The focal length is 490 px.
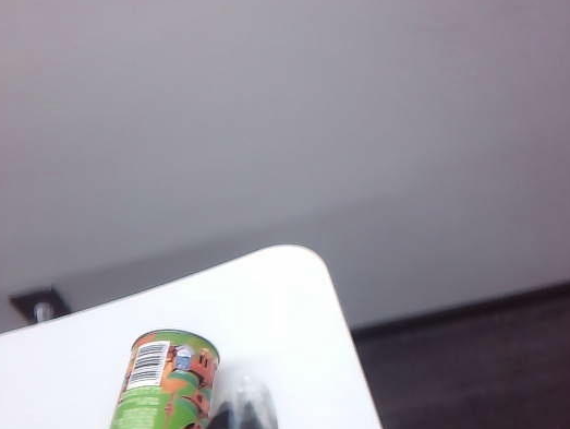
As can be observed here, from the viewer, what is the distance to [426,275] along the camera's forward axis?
1034 mm

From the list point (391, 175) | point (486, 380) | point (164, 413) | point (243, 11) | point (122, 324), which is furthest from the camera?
point (486, 380)

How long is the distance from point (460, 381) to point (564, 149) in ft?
1.813

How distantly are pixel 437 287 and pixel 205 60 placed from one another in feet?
2.283

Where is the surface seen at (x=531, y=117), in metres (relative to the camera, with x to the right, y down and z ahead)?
(0.386, -0.152, 0.792)

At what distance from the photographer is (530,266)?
1.064m

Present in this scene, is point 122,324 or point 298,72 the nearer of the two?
point 122,324

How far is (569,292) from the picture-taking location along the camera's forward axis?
3.886 feet

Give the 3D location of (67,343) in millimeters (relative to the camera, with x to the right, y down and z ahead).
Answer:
(-206, 122, 465)

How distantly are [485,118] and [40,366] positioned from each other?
2.269 ft

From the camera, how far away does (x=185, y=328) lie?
17.94 inches

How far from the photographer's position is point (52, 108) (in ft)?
2.181

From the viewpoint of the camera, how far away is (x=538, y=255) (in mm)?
1042

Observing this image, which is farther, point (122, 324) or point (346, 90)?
point (346, 90)

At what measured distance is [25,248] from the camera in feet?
2.724

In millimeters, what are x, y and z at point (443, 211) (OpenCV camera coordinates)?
(288, -6, 911)

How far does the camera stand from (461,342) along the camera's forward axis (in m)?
1.177

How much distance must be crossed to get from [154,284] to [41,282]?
196 millimetres

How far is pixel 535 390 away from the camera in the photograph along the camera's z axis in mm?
1068

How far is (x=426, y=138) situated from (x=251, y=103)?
288 millimetres

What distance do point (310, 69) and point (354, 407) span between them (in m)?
0.460

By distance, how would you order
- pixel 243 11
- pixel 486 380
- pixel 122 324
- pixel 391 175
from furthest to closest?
pixel 486 380 > pixel 391 175 > pixel 243 11 > pixel 122 324

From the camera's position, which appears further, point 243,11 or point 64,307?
point 64,307
